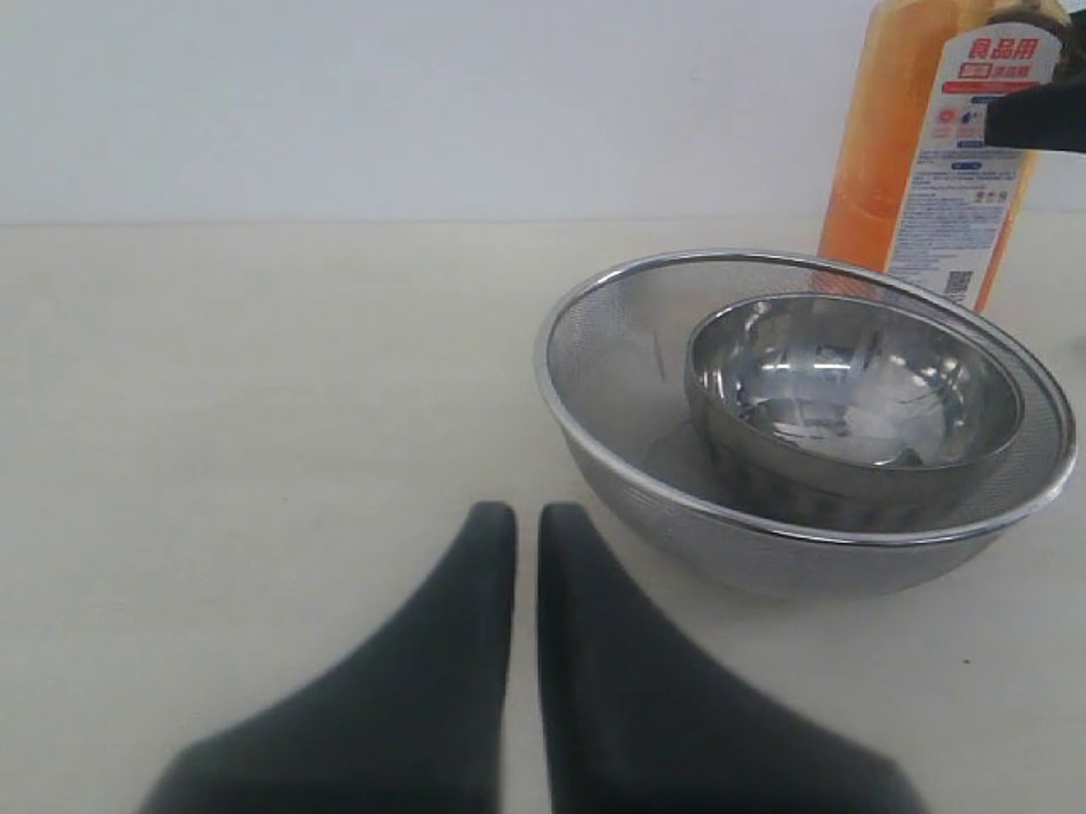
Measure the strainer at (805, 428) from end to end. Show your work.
Actual size: about 19.1 cm
Endpoints: (538, 380), (1067, 476)
Size in pixels = sqrt((1067 - 538)^2 + (476 - 380)^2) = 538 px
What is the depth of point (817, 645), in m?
0.335
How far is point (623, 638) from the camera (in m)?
0.078
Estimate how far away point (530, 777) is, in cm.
28.5
